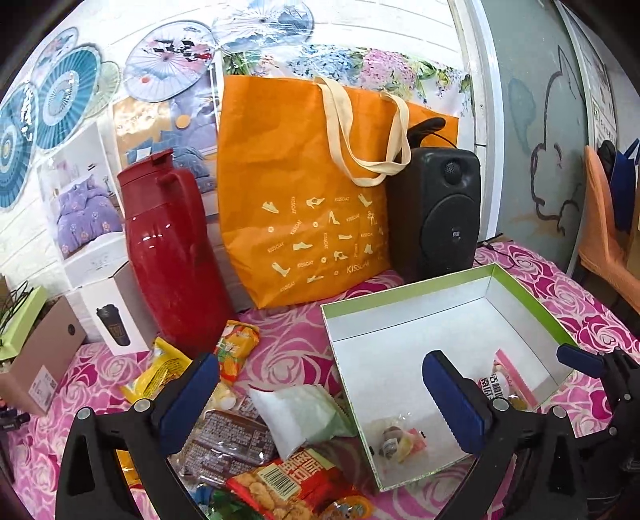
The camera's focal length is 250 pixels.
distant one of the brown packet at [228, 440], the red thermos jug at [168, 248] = red thermos jug
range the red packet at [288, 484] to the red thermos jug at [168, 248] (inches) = 11.5
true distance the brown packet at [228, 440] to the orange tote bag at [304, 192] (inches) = 11.8
